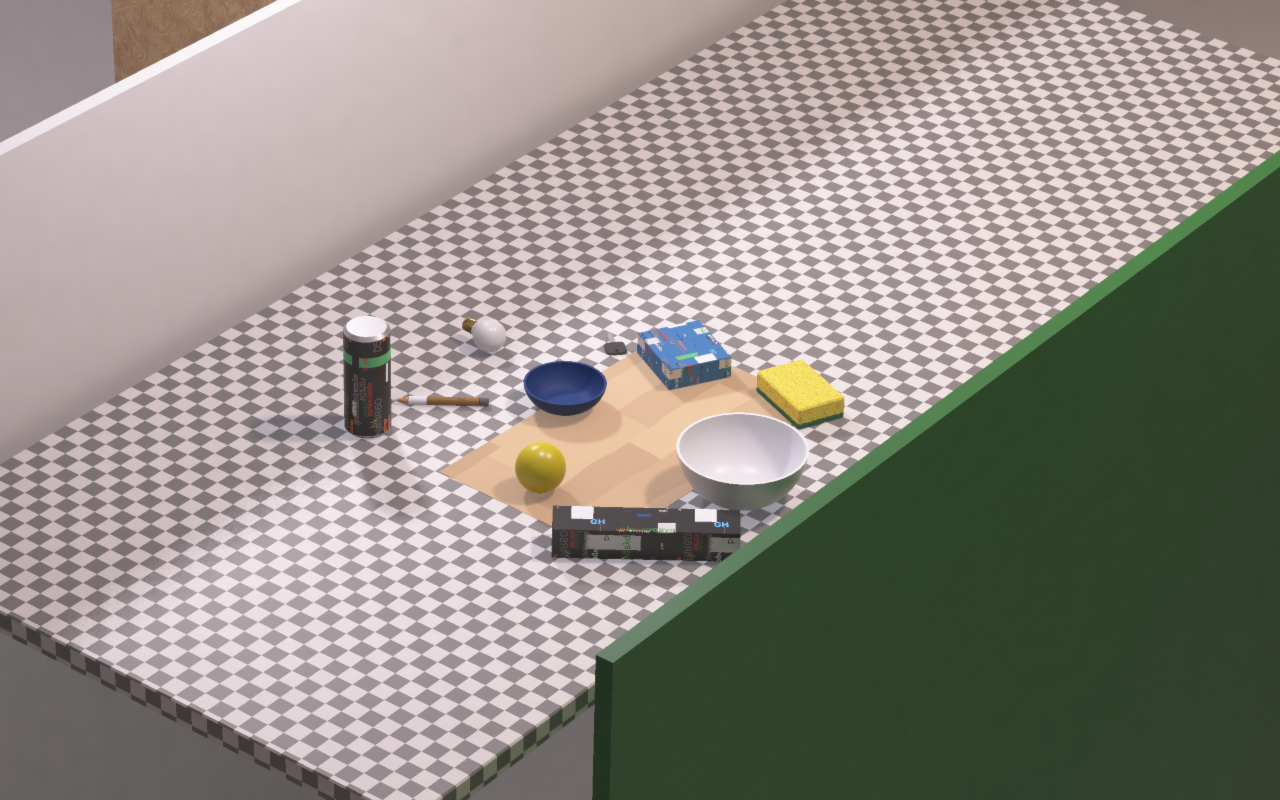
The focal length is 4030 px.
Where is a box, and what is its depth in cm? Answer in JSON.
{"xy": [684, 355], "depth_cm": 466.4}
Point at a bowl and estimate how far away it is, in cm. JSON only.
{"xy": [564, 387], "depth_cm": 464.0}
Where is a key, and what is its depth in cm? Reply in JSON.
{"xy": [614, 346], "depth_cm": 472.5}
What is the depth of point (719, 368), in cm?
466.5
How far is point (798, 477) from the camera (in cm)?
441.6
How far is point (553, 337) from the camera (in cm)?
474.6
